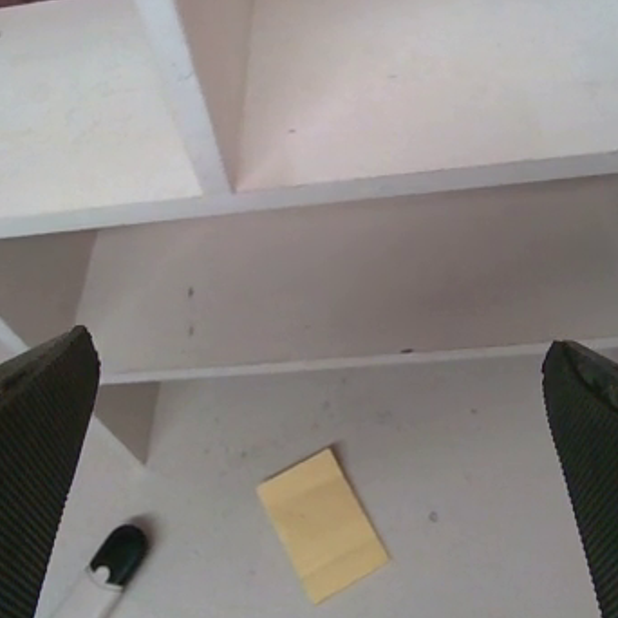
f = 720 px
The fingertips would draw even with the yellow sticky note after a forward move of 3 inches.
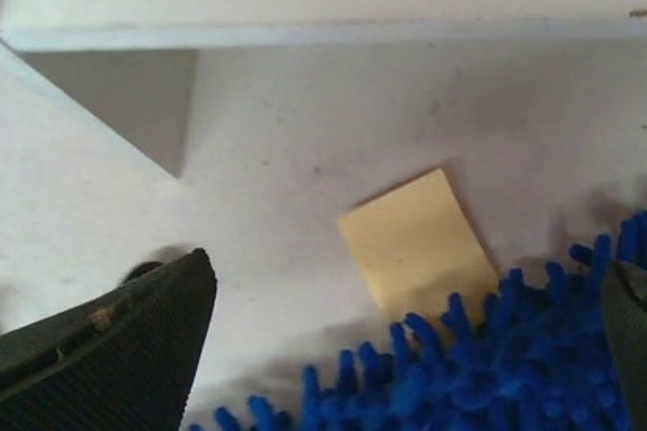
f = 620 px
The fingertips would draw even with the yellow sticky note after a forward move of 3 inches.
